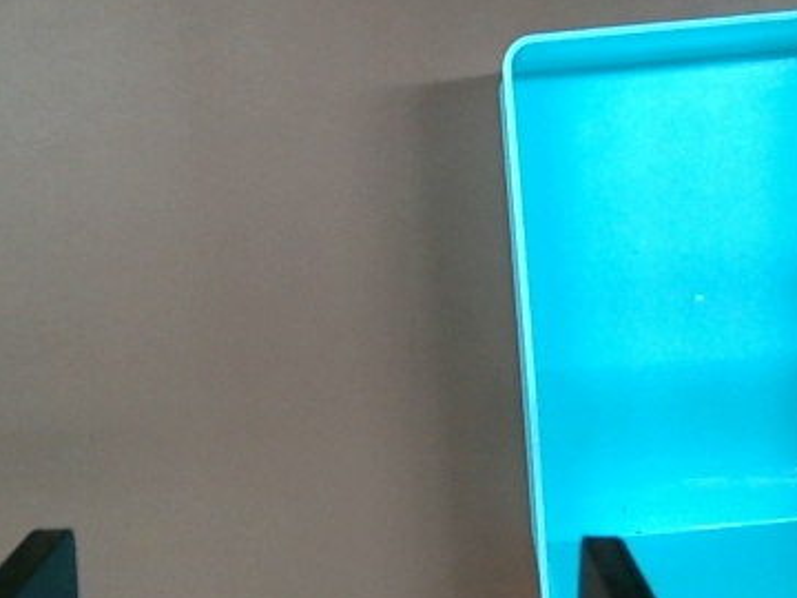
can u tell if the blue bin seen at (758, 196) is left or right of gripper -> right
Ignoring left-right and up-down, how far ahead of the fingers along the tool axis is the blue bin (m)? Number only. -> 0.36
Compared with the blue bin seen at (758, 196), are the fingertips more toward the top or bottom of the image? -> bottom
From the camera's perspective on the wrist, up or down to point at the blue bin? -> up
